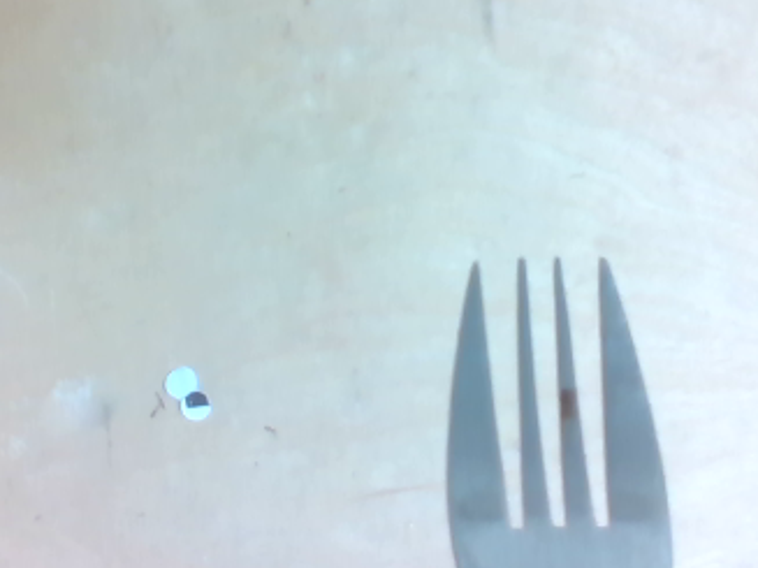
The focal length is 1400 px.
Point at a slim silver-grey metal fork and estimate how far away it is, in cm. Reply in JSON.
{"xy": [564, 555], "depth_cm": 38.0}
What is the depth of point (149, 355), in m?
0.390
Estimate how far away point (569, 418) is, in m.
0.384
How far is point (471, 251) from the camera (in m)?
0.390
